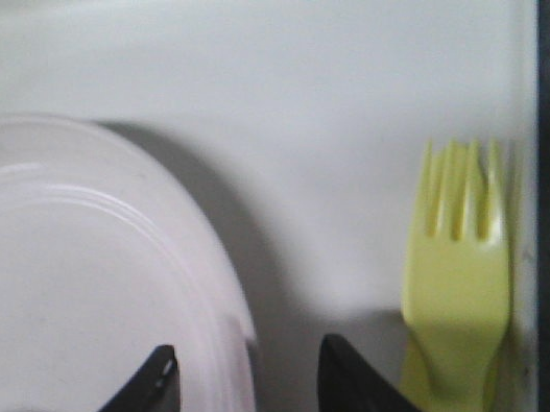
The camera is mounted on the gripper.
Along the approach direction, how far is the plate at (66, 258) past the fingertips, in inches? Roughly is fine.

3 inches.

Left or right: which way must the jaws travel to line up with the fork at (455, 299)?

Right!

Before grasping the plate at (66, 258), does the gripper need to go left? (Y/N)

Y

